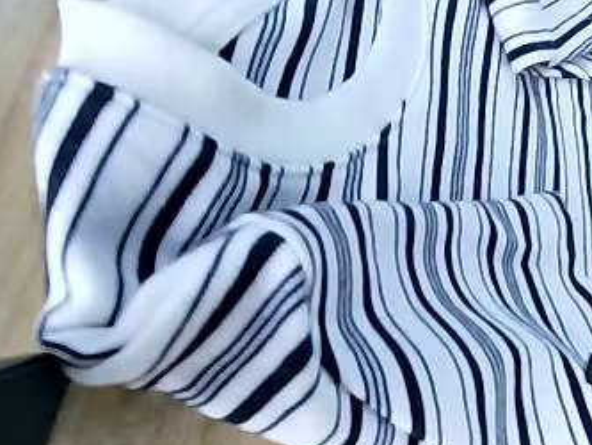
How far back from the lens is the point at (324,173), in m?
0.158 m

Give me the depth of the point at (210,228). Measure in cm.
13.1 cm

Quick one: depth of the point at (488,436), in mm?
140 mm

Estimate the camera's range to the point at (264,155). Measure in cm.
14.8 cm

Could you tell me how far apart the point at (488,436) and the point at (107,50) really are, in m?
0.134 m

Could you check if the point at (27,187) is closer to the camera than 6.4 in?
Yes

